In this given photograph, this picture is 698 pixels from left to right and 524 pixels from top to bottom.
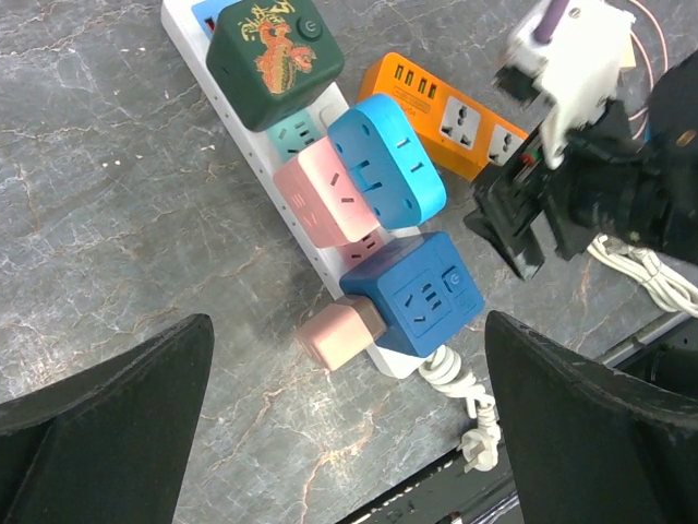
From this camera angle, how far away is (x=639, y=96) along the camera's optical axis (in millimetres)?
521

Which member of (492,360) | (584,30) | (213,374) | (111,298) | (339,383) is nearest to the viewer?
(492,360)

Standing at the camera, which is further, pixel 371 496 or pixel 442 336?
pixel 371 496

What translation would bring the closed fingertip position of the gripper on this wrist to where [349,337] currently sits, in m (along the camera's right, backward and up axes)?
(0.001, -0.130, -0.026)

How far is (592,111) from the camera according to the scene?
0.854 ft

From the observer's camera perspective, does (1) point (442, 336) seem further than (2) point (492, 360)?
Yes

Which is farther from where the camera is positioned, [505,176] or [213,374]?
[213,374]

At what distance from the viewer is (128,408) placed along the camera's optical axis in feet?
0.31

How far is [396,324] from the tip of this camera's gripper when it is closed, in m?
0.14

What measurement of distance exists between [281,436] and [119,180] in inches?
8.01

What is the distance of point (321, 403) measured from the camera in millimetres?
348

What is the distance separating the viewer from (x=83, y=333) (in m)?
0.29

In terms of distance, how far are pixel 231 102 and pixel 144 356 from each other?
222 millimetres

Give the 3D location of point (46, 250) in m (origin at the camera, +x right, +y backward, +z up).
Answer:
(-0.180, -0.280, 0.007)

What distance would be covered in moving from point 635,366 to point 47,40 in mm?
571

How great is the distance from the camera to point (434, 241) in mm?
287

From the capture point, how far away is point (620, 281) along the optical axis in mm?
492

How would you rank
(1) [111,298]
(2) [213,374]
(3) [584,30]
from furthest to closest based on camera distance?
(2) [213,374]
(1) [111,298]
(3) [584,30]

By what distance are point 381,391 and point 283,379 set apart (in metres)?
0.08

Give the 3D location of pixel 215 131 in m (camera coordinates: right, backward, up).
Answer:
(-0.092, -0.325, 0.090)

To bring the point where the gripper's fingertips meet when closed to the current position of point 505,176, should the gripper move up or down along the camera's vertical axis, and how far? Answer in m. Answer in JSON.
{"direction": "up", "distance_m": 0.069}

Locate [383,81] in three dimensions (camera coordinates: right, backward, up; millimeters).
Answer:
(25, -339, 130)

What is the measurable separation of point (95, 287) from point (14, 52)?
5.74 inches

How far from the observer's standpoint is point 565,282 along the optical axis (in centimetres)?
45.8

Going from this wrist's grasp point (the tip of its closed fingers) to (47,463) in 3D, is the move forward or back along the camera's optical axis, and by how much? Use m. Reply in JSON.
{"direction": "back", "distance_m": 0.080}

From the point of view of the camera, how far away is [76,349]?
284 mm

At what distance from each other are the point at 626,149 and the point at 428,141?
145 mm
